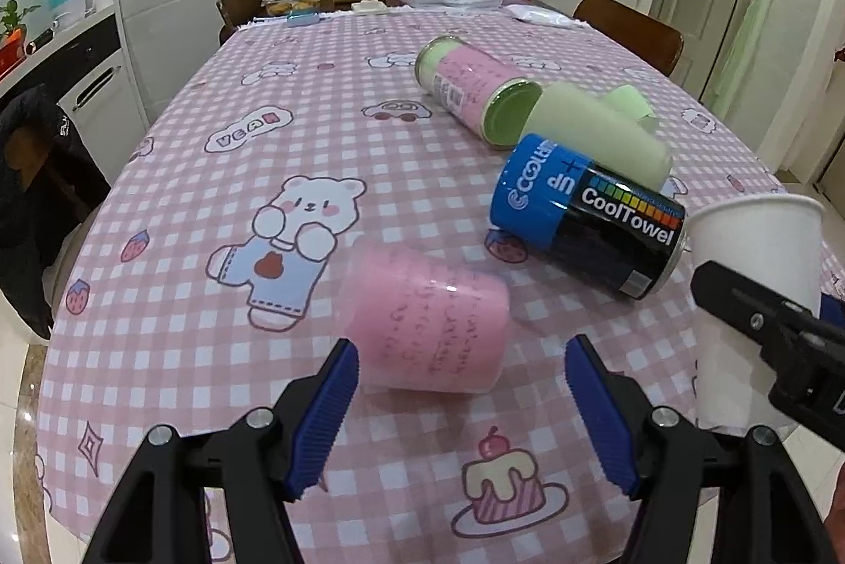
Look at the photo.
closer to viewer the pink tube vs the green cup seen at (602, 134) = green cup
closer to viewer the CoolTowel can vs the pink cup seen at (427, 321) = pink cup
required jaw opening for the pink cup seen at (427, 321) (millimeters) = 67
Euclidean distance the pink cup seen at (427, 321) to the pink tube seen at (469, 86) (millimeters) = 225
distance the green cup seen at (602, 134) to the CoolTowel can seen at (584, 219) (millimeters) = 78
